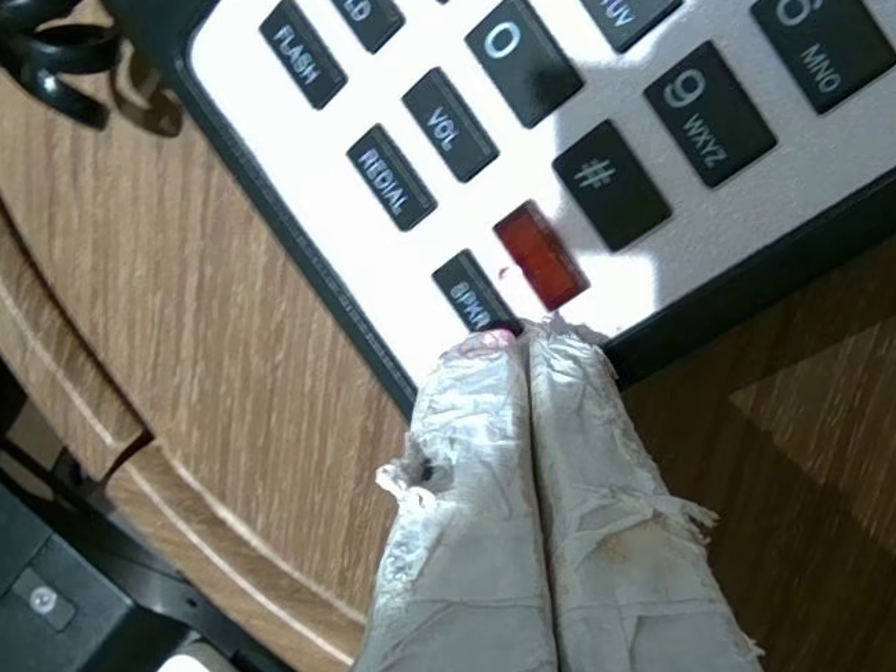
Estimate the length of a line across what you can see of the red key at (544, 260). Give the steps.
True size ≈ 1.5 cm
Edge pixels: (512, 212), (570, 300)
Size in pixels = sqrt((570 - 512)^2 + (300 - 212)^2) = 105 px
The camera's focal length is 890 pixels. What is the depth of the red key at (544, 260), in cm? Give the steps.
Distance from the camera = focal length * true size / size in pixels = 890 * 1.5 / 105 = 12.7 cm
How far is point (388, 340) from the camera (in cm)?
14.4
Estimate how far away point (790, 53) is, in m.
0.102
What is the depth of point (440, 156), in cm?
12.6
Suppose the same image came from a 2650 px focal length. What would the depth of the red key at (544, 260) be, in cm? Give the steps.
Distance from the camera = focal length * true size / size in pixels = 2650 * 1.5 / 105 = 37.9 cm
